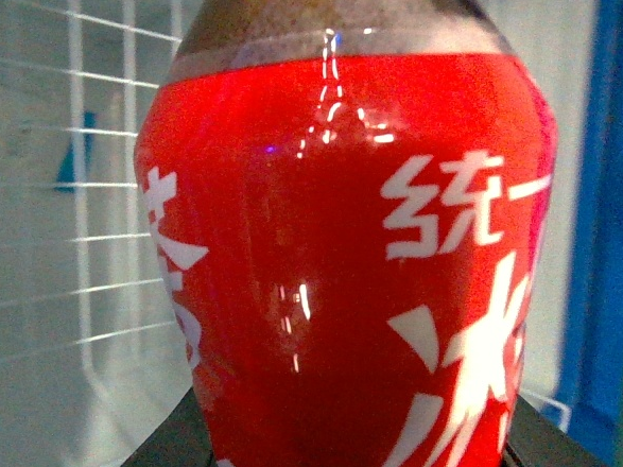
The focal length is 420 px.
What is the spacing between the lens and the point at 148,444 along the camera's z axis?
6.5cm

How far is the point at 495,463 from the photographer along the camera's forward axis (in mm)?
66

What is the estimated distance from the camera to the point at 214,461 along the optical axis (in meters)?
0.06

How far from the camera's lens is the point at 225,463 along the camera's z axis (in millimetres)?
68
